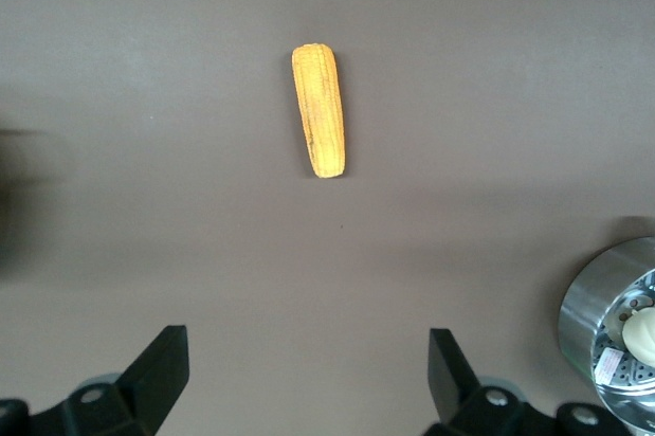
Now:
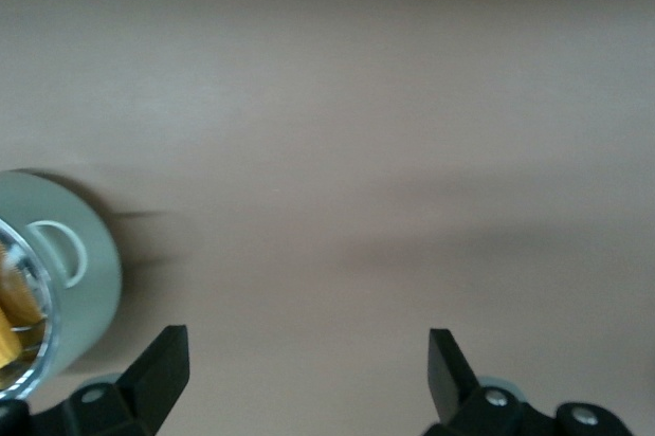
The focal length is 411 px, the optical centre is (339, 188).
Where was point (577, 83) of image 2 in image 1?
[453, 32]
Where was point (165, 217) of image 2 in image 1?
[40, 138]
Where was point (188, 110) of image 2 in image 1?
[64, 30]
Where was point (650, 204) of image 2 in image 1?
[519, 161]
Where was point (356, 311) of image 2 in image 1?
[227, 246]
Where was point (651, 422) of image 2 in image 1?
[509, 373]
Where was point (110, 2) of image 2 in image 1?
out of view
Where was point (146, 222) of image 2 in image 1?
[21, 142]
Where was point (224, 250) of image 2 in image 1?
[99, 175]
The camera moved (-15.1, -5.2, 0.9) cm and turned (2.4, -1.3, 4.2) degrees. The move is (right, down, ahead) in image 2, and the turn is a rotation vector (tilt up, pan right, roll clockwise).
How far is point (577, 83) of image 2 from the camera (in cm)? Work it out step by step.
Match in image 1: (453, 32)
Lens distortion: small
Corrected for the turn = (453, 32) rotated by (-2.4, 1.3, -4.2) degrees = (450, 42)
Shift in x = 450 - 577 = -127 px
Pixels from centre = 450 - 339 = 111 px
Depth = (focal length * move right - pixels from centre * move ahead) / shift = (411 * (-15.1) - 111 * 0.9) / (-127) = (-6206.1 - 99.9) / (-127) = -6306 / (-127) = 49.7 cm
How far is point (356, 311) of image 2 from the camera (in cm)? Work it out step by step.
Match in image 1: (227, 246)
Lens distortion: small
Corrected for the turn = (227, 246) rotated by (-2.4, 1.3, -4.2) degrees = (241, 271)
Shift in x = 241 - 356 = -115 px
Pixels from centre = 241 - 339 = -98 px
Depth = (focal length * move right - pixels from centre * move ahead) / shift = (411 * (-15.1) - (-98) * 0.9) / (-115) = (-6206.1 - (-88.2)) / (-115) = -6117.9 / (-115) = 53.2 cm
